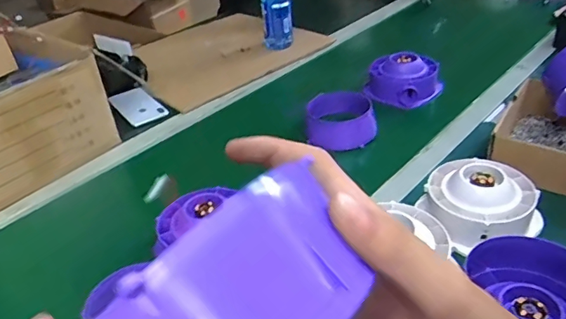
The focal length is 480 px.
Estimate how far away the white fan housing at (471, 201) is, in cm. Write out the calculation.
Edges: (415, 204), (538, 203)
Actual size parallel to the image plane: about 15.5 cm
Apparent size = sqrt((538 - 415)^2 + (204 - 203)^2) = 123 px
Depth = focal length * actual size / apparent size = 480 * 15.5 / 123 = 60.5 cm
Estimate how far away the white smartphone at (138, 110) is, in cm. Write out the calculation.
Edges: (108, 98), (169, 113)
Actual size parallel to the image plane: about 12.6 cm
Apparent size = sqrt((169 - 108)^2 + (113 - 98)^2) = 63 px
Depth = focal length * actual size / apparent size = 480 * 12.6 / 63 = 96.0 cm
